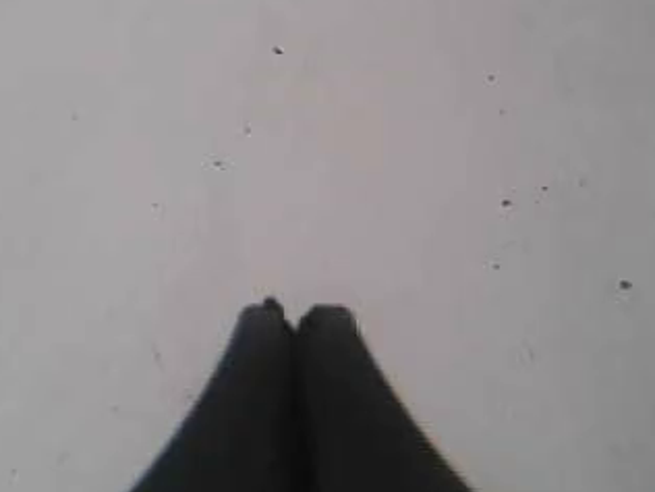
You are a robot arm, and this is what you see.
nearer of pixel [90, 243] and pixel [438, 360] ... pixel [438, 360]
distance from pixel [539, 472] to pixel [185, 167] ... 144 millimetres
pixel [48, 403] observed depth ... 283 millimetres
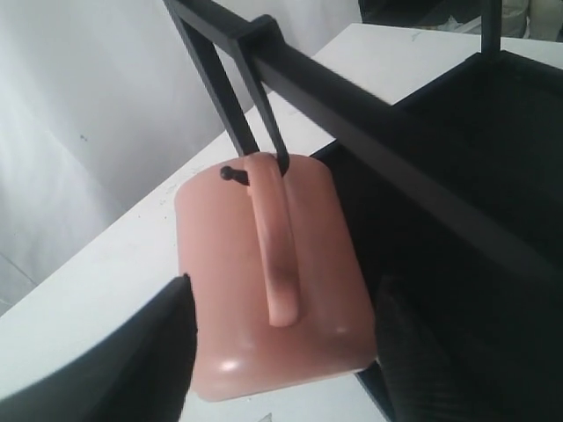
nearer of pixel [260, 201] and pixel [62, 258] ... pixel [260, 201]
distance from pixel [62, 258] to pixel [125, 72] ... 314 millimetres
pixel [193, 280] observed depth ... 182 millimetres
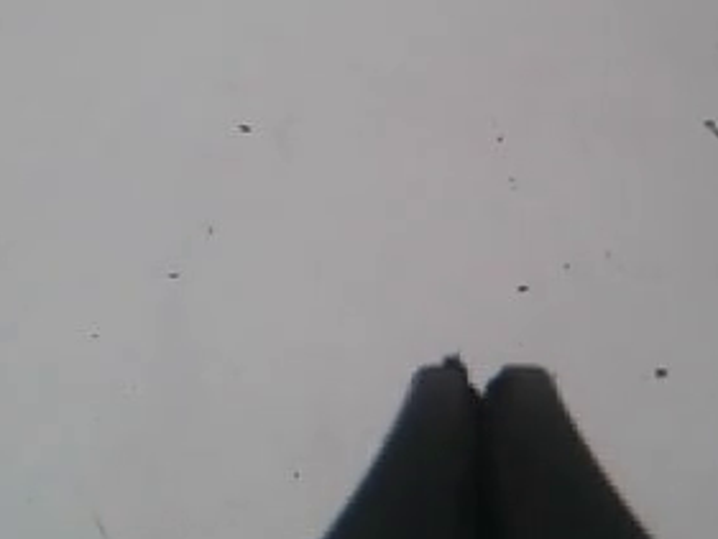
nearer of pixel [11, 197] and pixel [144, 351] ... pixel [144, 351]
distance from pixel [471, 312] to pixel [144, 351] ... 81 millimetres
pixel [716, 376] observed depth ... 261 millimetres
